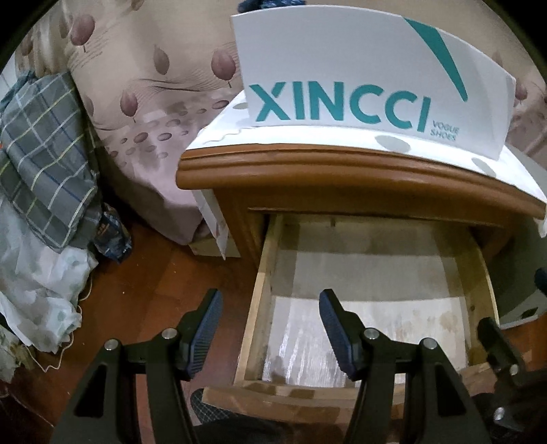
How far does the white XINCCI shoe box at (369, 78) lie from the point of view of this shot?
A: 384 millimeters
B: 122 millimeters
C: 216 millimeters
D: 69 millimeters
B: 122 millimeters
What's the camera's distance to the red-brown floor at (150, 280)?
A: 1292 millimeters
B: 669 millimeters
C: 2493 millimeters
B: 669 millimeters
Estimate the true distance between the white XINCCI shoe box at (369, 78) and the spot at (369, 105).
25 millimeters
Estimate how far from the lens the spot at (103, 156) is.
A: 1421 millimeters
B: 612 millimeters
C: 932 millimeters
B: 612 millimeters
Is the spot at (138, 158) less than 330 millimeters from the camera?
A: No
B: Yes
A: No
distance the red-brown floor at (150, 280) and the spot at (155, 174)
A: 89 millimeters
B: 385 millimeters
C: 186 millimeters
B: 385 millimeters
